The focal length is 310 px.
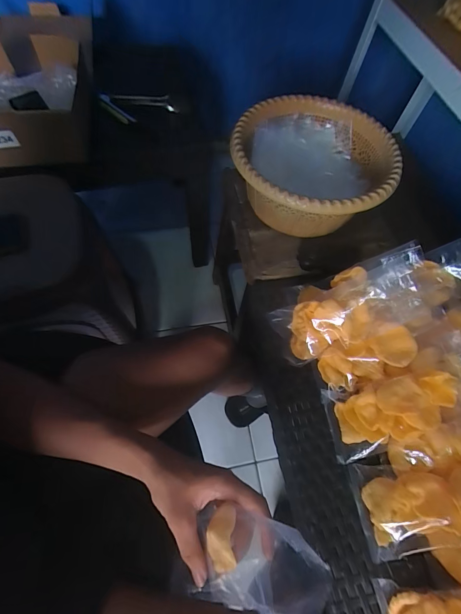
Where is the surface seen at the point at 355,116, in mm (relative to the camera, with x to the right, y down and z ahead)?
(219, -335, 549)

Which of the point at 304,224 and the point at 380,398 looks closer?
the point at 380,398

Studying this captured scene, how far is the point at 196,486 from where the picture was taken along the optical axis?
1.045ft

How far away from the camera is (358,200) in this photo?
0.448m

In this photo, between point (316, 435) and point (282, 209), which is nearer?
point (316, 435)

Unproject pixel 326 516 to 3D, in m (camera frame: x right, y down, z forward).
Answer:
(0.116, 0.251, 0.375)

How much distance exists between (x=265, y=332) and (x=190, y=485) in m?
0.239

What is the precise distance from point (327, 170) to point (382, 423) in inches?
16.64

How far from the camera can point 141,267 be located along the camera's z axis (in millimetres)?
1027

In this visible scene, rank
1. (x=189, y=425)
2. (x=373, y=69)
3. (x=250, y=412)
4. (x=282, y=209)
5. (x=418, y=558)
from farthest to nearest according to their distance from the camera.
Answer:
(x=373, y=69)
(x=250, y=412)
(x=189, y=425)
(x=282, y=209)
(x=418, y=558)

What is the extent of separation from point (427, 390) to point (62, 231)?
0.632m

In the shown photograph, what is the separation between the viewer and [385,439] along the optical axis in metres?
0.385

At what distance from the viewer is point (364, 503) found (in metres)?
0.378

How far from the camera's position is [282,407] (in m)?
0.439

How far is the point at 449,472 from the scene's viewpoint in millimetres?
360

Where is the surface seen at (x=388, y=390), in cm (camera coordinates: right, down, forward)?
(19.9, 10.6, 39.4)

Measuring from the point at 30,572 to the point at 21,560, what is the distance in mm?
17

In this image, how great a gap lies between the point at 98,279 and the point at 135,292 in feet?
1.747

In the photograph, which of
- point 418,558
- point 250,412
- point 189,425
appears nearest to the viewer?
point 418,558

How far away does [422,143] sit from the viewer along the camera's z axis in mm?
1091

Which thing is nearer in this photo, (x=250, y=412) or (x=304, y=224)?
(x=304, y=224)

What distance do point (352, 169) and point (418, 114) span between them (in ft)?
2.474

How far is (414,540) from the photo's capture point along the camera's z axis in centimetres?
34.0
